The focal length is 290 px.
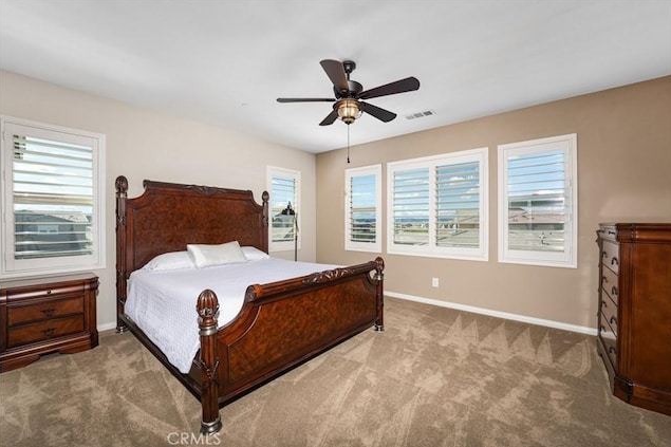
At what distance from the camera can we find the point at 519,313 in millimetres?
3604

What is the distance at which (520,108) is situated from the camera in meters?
3.56

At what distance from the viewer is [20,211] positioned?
109 inches

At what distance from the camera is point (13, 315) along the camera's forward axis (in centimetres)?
243

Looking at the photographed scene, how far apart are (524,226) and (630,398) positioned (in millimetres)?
1988

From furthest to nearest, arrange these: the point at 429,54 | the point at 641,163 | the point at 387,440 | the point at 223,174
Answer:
the point at 223,174 > the point at 641,163 > the point at 429,54 > the point at 387,440

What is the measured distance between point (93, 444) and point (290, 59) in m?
2.93

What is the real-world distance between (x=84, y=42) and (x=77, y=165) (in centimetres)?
137

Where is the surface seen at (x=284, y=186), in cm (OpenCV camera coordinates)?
(-91, -67, 523)

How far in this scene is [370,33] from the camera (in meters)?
2.13

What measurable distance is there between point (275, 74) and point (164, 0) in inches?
40.7

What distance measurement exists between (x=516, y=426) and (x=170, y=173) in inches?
168

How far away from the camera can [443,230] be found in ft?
13.9

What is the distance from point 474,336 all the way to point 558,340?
0.81m

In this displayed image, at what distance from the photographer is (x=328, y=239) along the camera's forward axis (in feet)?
18.4

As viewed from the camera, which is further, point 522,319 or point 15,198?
point 522,319

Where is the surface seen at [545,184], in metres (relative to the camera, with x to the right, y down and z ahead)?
(2.48, -0.46, 3.41)

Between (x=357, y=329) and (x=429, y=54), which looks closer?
(x=429, y=54)

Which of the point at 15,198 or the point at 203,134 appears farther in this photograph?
the point at 203,134

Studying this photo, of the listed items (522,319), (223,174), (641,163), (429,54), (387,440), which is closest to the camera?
(387,440)

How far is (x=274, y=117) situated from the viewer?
3.84m

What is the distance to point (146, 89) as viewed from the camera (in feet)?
10.0

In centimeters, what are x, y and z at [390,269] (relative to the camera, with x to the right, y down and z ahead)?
(91, 77, 479)
